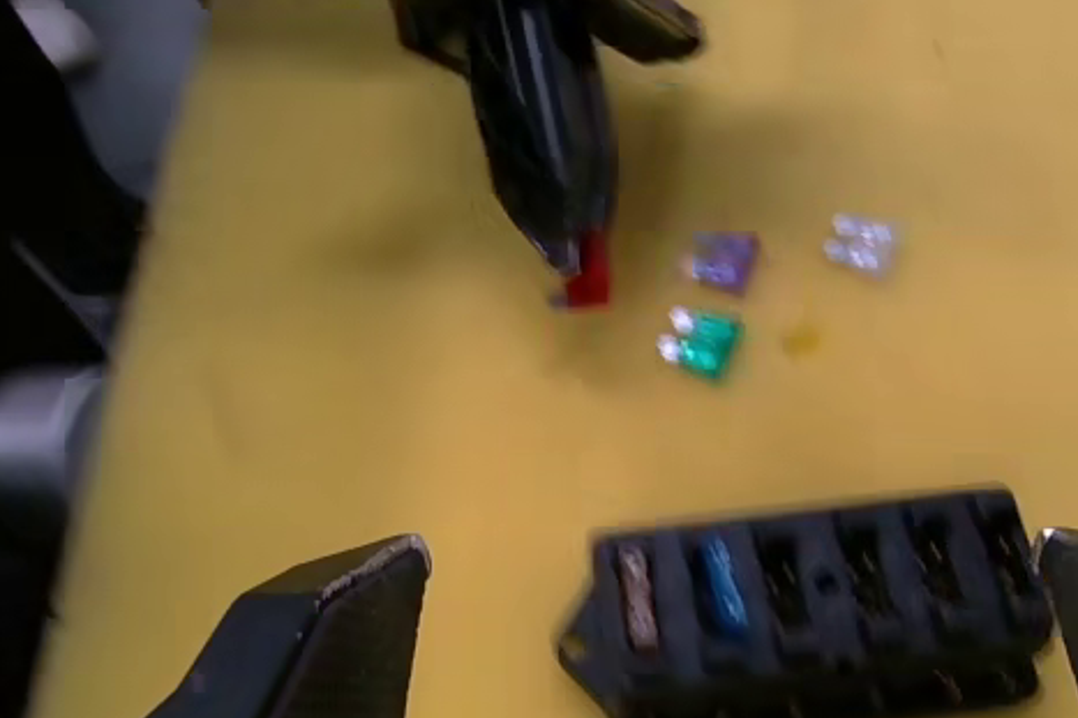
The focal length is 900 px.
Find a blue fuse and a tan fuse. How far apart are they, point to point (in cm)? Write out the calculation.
Blue fuse: pixel (714, 587), depth: about 17.6 cm
Tan fuse: pixel (638, 596), depth: about 17.5 cm
Difference across the image: about 1.5 cm
Depth difference = 17.6 - 17.5 = 0.1 cm
Straight-line distance = sqrt(difference across the image^2 + depth difference^2) = sqrt(1.5^2 + 0.1^2) = 1.5 cm
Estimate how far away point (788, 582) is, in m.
0.18
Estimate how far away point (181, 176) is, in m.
0.27
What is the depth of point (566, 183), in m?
0.22
